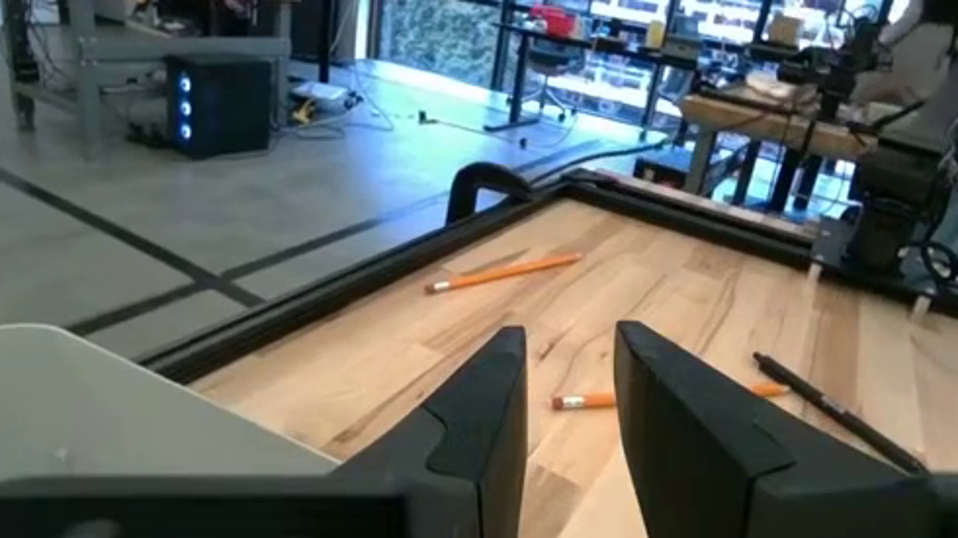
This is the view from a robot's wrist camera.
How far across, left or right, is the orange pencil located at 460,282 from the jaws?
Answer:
2.1 in to the left
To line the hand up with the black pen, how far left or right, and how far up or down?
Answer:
7.6 in to the right, 7.9 in down
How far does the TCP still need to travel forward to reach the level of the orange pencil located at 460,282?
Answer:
15.8 in
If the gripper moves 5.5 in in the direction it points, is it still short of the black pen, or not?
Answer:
Yes
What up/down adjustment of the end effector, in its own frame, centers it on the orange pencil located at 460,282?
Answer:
6.4 in down
